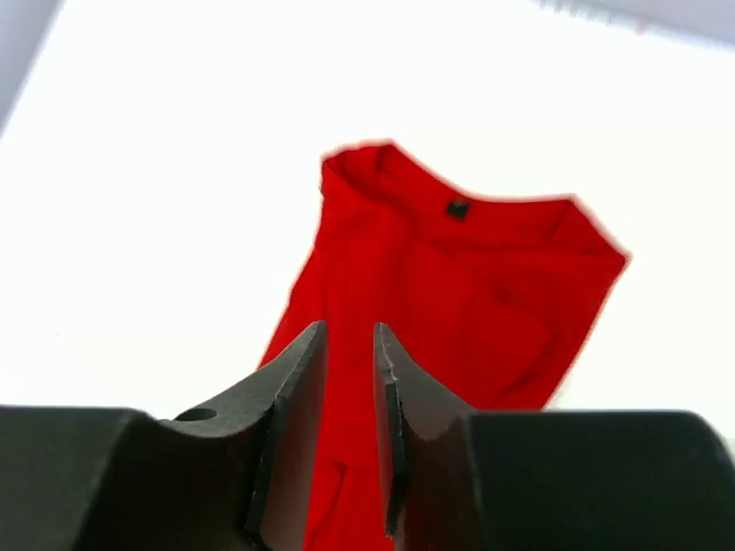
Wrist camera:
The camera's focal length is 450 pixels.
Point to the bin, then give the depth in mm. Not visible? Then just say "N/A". N/A
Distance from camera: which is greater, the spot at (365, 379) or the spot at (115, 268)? spot at (115, 268)
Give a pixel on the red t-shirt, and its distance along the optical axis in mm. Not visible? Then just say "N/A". (459, 287), 349 millimeters
